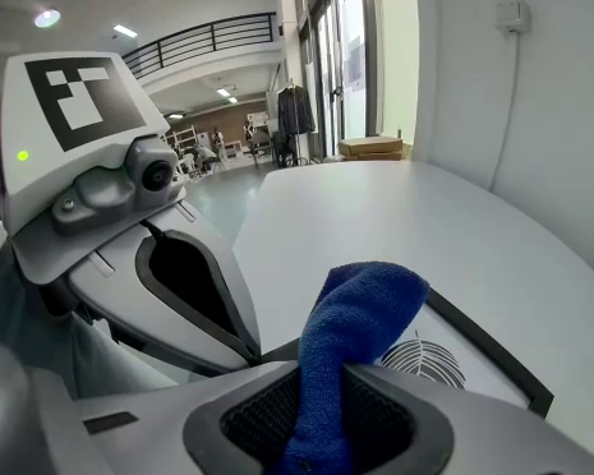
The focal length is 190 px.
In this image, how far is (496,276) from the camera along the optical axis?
5.67 inches

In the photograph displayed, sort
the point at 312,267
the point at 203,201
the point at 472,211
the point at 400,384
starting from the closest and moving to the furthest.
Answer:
the point at 400,384 → the point at 312,267 → the point at 472,211 → the point at 203,201

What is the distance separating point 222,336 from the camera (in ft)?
0.287

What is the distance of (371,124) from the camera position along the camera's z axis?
1.452m

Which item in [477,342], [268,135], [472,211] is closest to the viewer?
[477,342]

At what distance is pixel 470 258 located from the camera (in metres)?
0.175

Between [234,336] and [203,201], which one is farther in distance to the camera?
[203,201]

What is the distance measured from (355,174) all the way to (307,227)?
32.1 cm

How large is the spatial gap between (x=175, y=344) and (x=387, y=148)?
0.939m

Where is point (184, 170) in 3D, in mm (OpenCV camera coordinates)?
(-2830, -1729, 4562)

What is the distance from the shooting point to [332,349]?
9.1 centimetres

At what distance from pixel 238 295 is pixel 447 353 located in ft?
0.471

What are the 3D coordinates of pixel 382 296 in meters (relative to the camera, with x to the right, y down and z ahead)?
(0.047, 0.032, 0.097)

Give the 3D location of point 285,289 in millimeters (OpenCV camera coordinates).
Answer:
(-12, 49, 179)

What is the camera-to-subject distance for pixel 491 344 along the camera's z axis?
0.082 m

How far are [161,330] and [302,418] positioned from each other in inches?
3.24

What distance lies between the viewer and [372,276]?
0.103 meters

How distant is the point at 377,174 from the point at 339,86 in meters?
2.006

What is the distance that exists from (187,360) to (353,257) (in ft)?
0.588

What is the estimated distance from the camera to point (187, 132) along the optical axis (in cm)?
441.9

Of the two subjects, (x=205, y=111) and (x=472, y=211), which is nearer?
(x=472, y=211)

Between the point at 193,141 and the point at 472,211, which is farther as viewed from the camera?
the point at 193,141

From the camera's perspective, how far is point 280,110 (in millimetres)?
2789
